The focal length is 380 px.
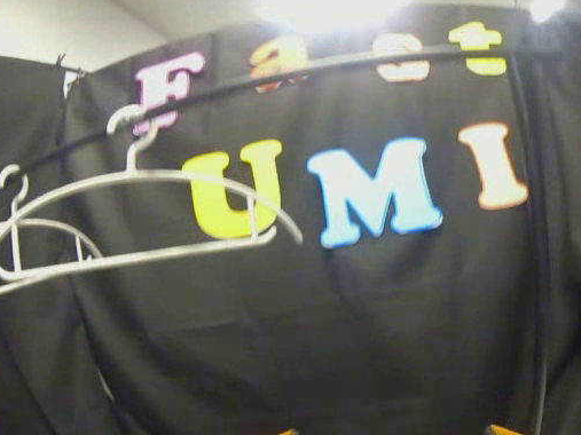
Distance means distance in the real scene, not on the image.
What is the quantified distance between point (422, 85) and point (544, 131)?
0.47 metres

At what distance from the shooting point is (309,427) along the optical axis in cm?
99.4

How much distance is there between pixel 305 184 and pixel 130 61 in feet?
3.49

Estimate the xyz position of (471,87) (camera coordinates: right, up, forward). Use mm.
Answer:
(603, 556, 1132)

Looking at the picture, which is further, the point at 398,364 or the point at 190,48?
the point at 190,48

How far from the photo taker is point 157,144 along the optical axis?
1.29 m

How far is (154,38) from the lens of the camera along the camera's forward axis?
3235 mm

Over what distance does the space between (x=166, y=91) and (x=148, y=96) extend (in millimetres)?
82

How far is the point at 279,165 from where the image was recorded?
1210 mm

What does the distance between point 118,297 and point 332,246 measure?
76.5 centimetres

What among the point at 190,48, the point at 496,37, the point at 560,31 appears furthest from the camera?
the point at 190,48

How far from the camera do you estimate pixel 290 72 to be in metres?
0.36

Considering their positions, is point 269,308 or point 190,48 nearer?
point 269,308

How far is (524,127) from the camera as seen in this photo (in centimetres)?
104.0

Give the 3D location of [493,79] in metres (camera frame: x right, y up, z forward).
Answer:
(0.688, 0.609, 1.116)

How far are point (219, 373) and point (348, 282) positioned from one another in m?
0.54

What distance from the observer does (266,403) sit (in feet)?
3.39

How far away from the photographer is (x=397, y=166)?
1117mm

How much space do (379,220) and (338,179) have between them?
0.645 ft

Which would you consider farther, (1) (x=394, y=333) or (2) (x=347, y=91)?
(2) (x=347, y=91)

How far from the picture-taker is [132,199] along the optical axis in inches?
49.34

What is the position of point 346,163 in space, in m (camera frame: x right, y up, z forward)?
(0.171, 0.197, 1.148)

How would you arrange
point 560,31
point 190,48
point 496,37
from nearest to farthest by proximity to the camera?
point 560,31 < point 496,37 < point 190,48
